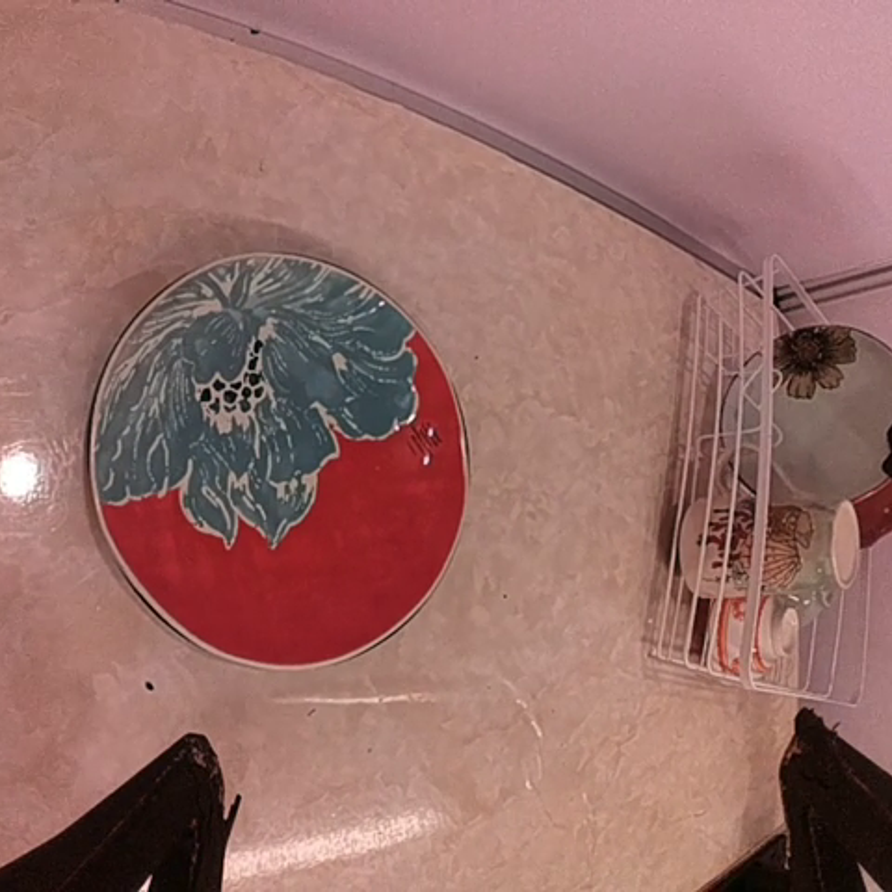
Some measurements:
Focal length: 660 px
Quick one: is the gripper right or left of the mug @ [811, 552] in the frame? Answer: left
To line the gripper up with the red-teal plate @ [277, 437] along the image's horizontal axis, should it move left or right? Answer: left
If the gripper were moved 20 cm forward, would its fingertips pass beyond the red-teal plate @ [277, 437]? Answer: nope
